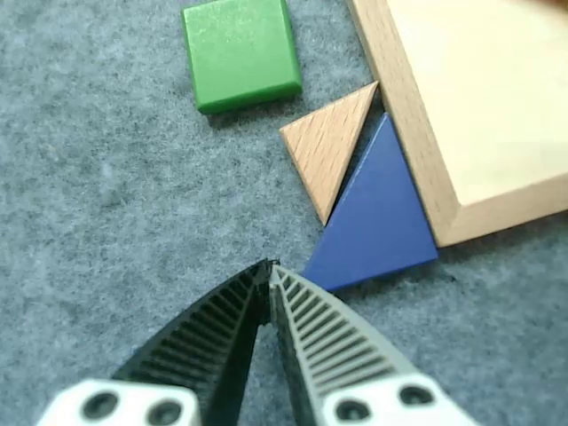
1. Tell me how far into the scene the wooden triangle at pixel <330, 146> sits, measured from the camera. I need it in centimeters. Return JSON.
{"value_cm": 12.4}
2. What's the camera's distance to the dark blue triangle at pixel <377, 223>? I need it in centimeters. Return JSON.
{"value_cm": 12.0}
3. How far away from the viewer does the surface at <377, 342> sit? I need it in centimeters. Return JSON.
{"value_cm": 8.9}
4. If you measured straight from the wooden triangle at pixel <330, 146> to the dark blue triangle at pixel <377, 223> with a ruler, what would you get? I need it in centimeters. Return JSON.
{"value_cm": 2.7}
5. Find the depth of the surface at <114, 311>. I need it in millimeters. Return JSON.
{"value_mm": 138}
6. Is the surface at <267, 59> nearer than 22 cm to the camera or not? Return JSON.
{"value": true}
